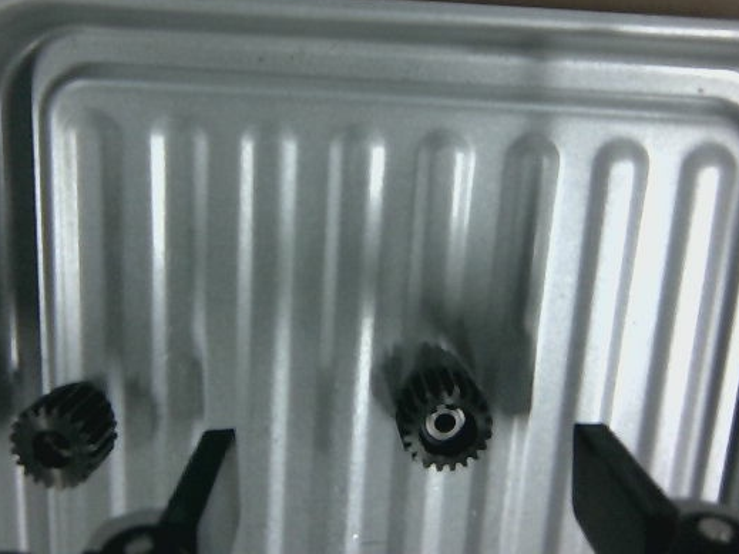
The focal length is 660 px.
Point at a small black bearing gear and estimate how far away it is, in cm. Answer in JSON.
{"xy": [63, 433], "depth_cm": 14.7}
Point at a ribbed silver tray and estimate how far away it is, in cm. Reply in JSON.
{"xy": [218, 201], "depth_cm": 15.2}
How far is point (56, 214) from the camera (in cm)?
15.3
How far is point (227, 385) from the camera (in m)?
0.160
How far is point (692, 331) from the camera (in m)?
0.157
